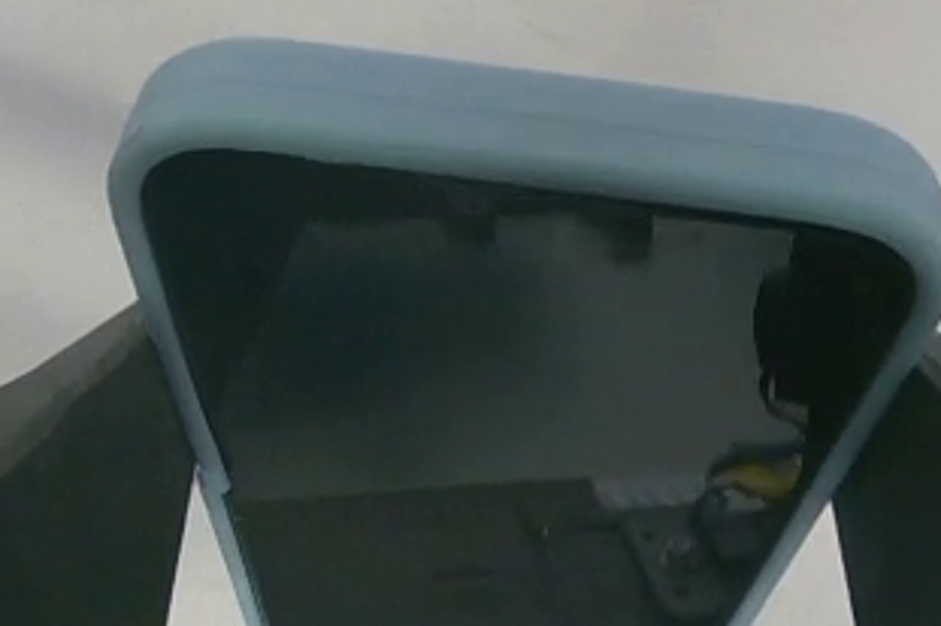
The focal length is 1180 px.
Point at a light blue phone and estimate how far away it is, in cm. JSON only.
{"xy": [534, 349], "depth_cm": 11.2}
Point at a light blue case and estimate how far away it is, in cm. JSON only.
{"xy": [325, 104], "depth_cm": 9.6}
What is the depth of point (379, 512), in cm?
13.8
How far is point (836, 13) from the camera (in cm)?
34.4
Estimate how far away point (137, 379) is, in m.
0.116
